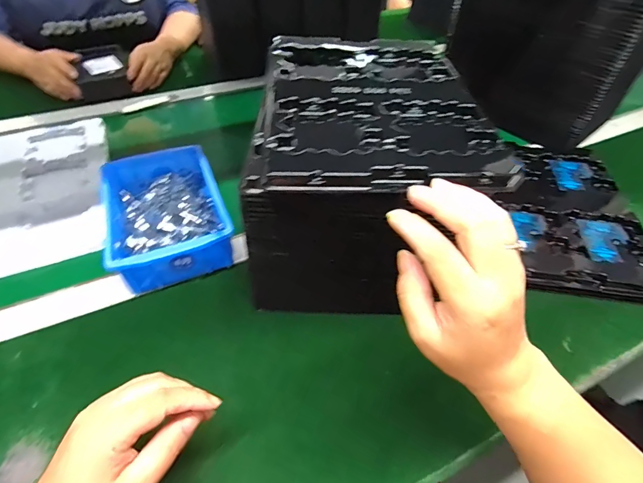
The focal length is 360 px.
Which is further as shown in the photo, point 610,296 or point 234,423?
point 610,296

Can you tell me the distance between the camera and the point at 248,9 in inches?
29.24

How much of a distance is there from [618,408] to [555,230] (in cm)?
83.2

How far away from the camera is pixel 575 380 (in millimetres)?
366

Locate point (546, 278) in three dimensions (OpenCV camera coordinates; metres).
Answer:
(0.266, 0.043, 0.431)

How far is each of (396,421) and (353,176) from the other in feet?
0.75

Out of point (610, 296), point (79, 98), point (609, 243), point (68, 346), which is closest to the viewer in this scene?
point (68, 346)

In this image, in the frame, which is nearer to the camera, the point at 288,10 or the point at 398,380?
the point at 398,380

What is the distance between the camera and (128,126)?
102.3 centimetres

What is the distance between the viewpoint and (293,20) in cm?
79.2

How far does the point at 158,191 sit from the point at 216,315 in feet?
0.64

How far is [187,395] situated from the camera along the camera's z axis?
244 millimetres

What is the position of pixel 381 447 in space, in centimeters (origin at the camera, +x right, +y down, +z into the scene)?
(5.4, 18.3, 32.5)

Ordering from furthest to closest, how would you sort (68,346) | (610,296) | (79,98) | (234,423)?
(79,98) > (610,296) > (68,346) > (234,423)

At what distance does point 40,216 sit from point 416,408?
0.54 metres

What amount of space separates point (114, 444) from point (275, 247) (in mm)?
197

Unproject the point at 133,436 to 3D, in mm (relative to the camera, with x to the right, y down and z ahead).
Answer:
(-114, 119, 221)

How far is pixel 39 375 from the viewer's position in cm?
36.0

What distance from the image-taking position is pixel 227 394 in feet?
1.17

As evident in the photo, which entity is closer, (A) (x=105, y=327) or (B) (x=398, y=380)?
(B) (x=398, y=380)

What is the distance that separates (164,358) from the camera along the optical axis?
380 millimetres

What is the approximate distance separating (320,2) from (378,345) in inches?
29.77

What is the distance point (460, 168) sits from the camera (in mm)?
295
